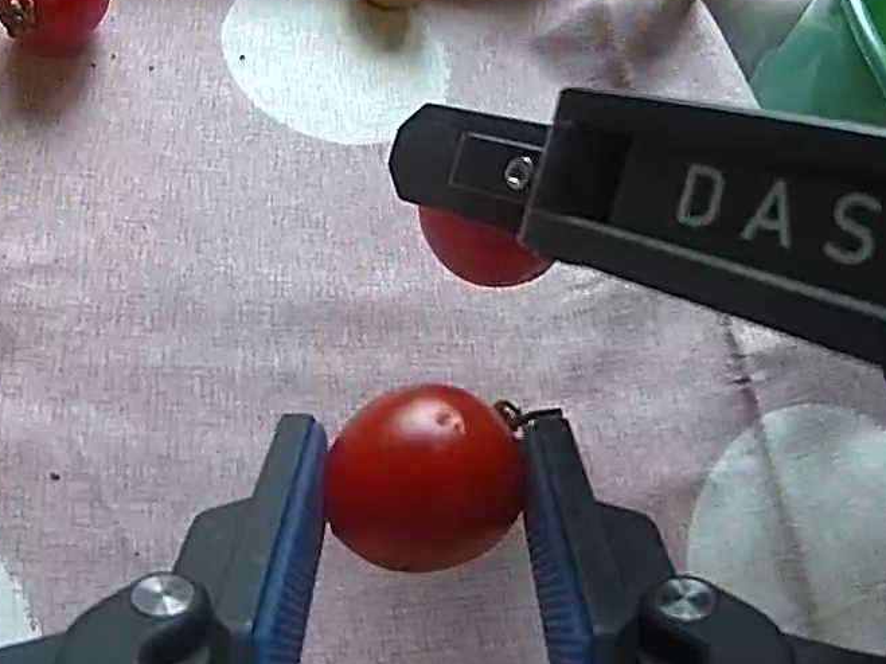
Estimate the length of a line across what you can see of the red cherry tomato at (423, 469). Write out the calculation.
True size ≈ 2.7 cm
Endpoints: (423, 383), (423, 573)
Size in pixels = 573 - 383 = 190 px
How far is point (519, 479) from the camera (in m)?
0.111
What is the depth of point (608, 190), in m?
0.084
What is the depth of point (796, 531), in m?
0.169
